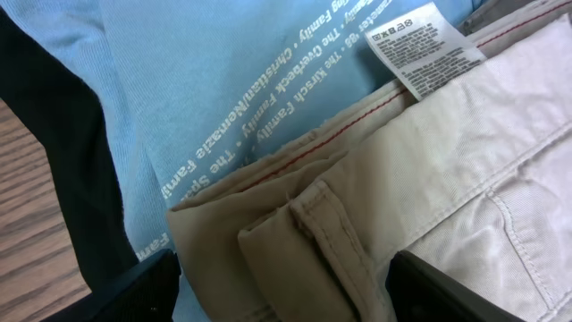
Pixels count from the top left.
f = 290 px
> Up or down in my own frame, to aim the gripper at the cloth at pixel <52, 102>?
Up.
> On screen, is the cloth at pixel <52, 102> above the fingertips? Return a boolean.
True.
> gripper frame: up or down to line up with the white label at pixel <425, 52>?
Up.
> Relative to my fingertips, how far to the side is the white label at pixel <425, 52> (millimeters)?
57 mm right.
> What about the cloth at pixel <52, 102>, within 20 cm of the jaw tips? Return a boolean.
True
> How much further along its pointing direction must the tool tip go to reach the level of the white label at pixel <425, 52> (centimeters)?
~5.2 cm.
